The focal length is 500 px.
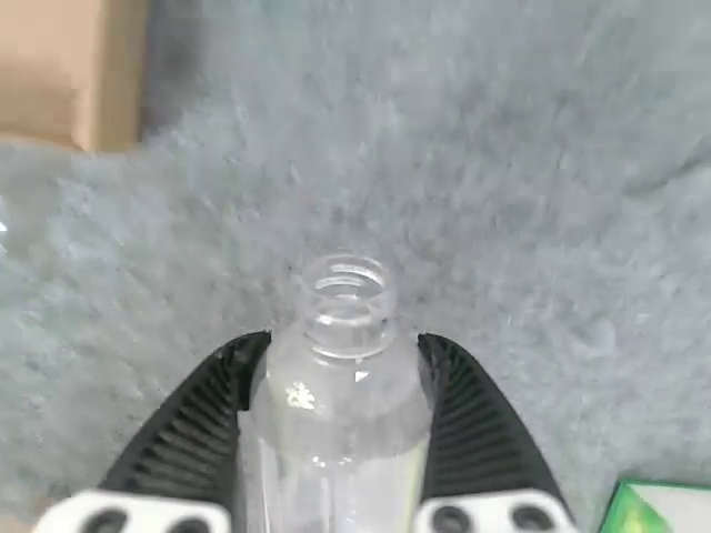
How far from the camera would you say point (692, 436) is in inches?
11.61

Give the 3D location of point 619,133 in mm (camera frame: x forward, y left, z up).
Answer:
(242, -122, 64)

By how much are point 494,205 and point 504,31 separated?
0.254 feet

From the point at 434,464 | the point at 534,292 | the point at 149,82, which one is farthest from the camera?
the point at 534,292

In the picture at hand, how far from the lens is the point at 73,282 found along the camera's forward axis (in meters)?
0.22

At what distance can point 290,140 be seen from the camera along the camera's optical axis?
222mm

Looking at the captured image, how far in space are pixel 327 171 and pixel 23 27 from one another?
13.7 centimetres

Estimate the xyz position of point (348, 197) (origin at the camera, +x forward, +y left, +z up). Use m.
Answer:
(0.232, 0.008, 0.033)

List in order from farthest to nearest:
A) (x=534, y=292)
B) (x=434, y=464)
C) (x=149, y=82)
(x=534, y=292) → (x=149, y=82) → (x=434, y=464)

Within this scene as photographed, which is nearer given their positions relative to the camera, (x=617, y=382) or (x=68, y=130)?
(x=68, y=130)

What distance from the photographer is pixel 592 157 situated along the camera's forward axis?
0.24 m

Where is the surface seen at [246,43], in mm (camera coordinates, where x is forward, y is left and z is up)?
(210, 50, 93)

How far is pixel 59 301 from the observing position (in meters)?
0.23

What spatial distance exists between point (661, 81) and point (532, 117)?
0.07m

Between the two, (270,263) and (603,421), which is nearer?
(270,263)

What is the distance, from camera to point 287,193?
22.7 centimetres

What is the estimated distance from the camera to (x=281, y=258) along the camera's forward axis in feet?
0.77

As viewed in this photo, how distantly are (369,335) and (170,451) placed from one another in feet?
0.16

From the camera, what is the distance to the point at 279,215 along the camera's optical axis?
0.752 feet

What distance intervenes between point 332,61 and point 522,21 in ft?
0.28

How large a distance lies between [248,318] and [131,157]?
0.286 ft

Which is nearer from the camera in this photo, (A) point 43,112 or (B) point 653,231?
(A) point 43,112

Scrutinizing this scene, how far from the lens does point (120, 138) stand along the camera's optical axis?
196 mm
